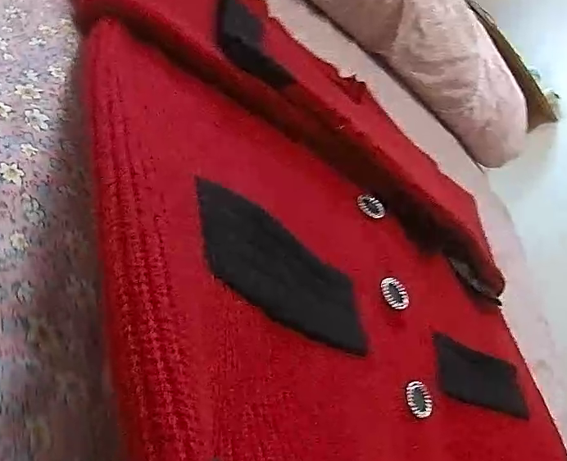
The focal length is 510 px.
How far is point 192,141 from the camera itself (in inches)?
8.27

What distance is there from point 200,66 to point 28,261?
15.4 cm

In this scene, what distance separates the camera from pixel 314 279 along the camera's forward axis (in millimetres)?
220

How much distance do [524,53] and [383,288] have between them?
253.4cm

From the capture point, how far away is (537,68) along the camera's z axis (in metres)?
2.191

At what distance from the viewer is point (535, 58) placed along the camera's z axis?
2.224 m

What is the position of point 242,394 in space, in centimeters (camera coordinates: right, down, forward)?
(-1.2, 5.1, 15.0)

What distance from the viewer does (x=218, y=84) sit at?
266 millimetres

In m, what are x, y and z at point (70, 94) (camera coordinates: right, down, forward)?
(-0.088, -0.063, 0.202)

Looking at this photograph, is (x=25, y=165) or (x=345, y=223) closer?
(x=25, y=165)

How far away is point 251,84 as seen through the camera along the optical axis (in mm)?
275

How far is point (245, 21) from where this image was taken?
0.329m

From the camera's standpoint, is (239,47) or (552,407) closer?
(239,47)

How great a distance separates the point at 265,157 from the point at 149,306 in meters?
0.157

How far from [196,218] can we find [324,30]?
0.518 m

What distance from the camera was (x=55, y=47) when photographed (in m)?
0.212

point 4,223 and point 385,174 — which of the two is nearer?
point 4,223

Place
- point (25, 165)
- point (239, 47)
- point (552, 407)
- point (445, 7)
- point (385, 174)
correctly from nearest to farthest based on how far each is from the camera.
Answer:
point (25, 165)
point (239, 47)
point (385, 174)
point (552, 407)
point (445, 7)

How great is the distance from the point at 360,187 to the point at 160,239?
8.43 inches

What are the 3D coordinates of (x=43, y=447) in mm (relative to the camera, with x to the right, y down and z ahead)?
(-64, 57, 115)

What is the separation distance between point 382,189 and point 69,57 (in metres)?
0.210

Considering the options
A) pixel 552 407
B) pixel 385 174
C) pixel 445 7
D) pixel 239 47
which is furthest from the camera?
pixel 445 7

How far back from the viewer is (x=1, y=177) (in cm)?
15.2
